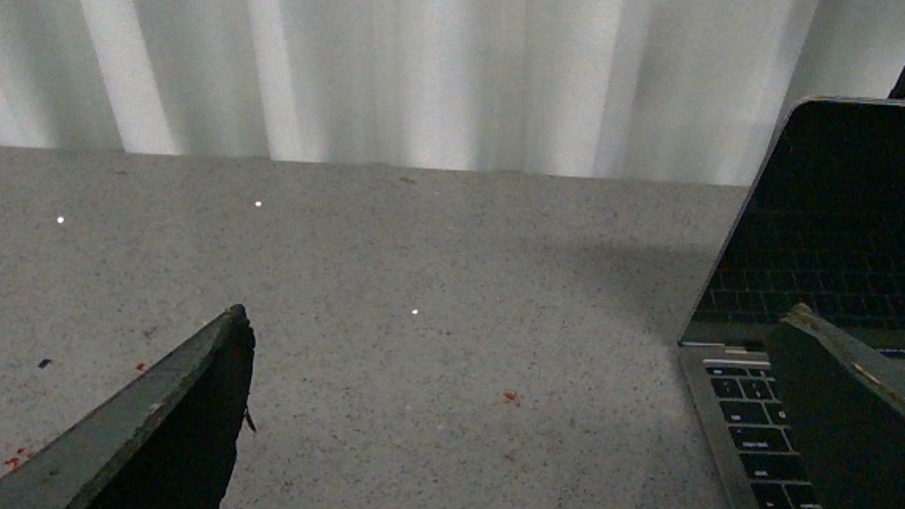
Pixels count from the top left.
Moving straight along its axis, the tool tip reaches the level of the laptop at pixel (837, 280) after 221 millimetres.
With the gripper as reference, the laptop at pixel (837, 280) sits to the right.
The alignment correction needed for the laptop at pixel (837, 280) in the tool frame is 219 millimetres to the right and 162 millimetres down.
